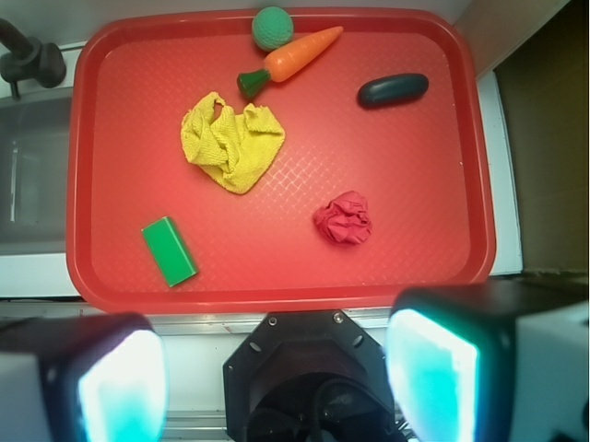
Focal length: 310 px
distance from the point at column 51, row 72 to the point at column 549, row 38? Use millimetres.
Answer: Just about 499 mm.
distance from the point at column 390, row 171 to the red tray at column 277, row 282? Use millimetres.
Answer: Just about 159 mm.
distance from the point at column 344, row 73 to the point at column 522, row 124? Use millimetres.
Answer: Just about 196 mm.
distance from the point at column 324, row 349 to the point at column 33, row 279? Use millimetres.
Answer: Just about 297 mm.
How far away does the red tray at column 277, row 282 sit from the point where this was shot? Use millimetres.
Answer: Somewhere near 294 mm.
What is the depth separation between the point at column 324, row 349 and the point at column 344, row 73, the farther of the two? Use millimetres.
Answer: By about 68 mm.
